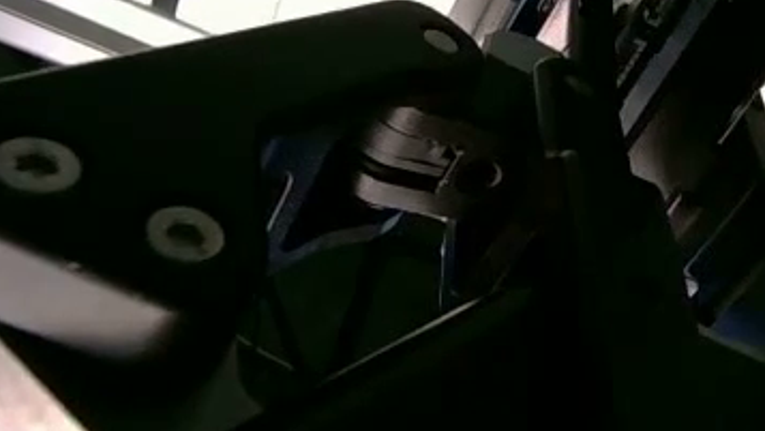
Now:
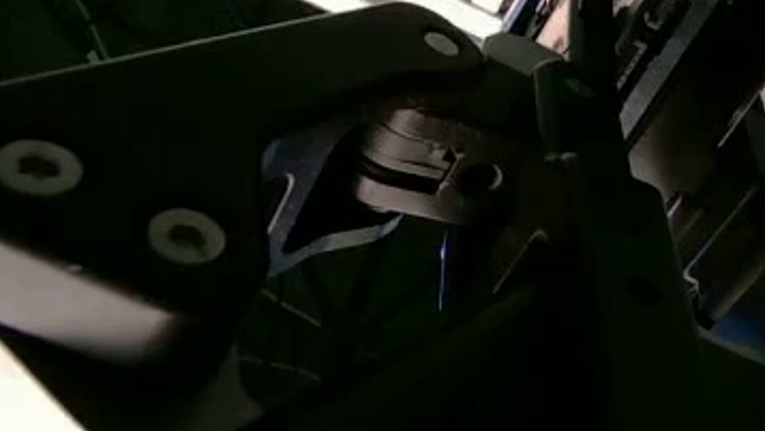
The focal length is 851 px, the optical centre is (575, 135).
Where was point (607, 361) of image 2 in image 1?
on the gripper
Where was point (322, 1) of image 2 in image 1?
hidden
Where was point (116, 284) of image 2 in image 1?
on the gripper
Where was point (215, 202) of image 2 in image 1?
on the gripper
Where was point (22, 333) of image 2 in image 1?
on the gripper
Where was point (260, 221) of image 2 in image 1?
on the gripper
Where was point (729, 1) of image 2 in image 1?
moved
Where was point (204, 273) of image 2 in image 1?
on the gripper
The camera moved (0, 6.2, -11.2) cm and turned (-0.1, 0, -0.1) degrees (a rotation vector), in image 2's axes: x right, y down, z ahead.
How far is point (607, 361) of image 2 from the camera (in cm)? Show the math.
In image 1: it moves with the camera, so can't triangulate
Depth by eye ≈ 7.5 cm
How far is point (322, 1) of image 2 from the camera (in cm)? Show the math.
In image 1: hidden, so can't triangulate
Depth by eye ≈ 42.5 cm
